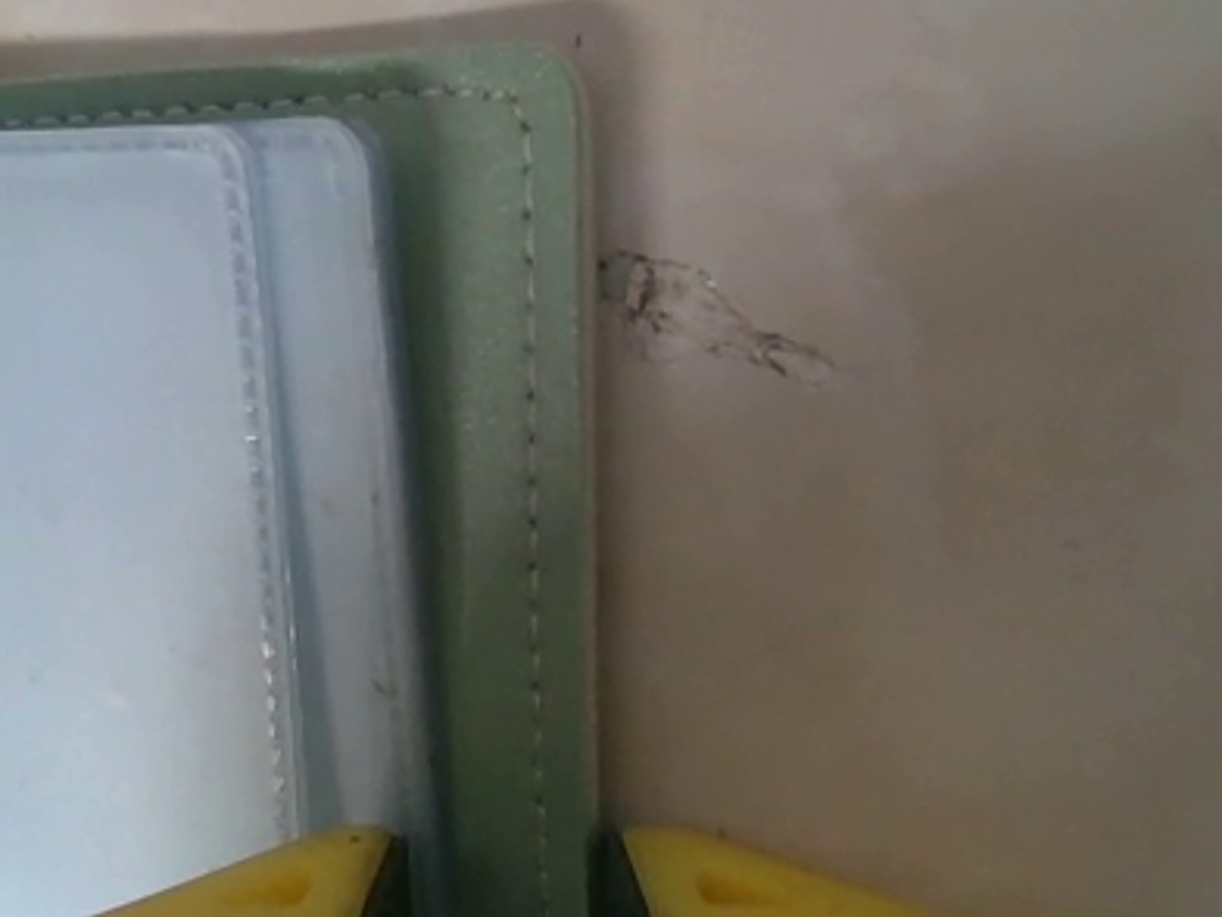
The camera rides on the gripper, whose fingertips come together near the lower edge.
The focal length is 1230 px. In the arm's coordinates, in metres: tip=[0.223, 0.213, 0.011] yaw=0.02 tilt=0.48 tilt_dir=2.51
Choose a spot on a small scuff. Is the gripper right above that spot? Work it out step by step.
Small scuff: pixel (674, 313)
Where the gripper would land: (507, 885)
Offset right in the image ≈ 0.012 m
Offset up in the image ≈ 0.044 m
Image right, in the arm's axes = (cos(yaw), sin(yaw)) = (cos(0.02), sin(0.02)) = (1.000, 0.020)
Image up, in the arm's axes = (-sin(yaw), cos(yaw)) = (-0.020, 1.000)
Move = offset right · image right + offset up · image up = 0.012 · (1.000, 0.020) + 0.044 · (-0.020, 1.000) = (0.011, 0.044) m
New position = tip + move = (0.223, 0.213) + (0.011, 0.044) = (0.234, 0.257) m
Length of the move = √(0.011² + 0.044²) = 0.045 m
Lined up (within 0.02 m)? 0.045 ≥ 0.02, so no
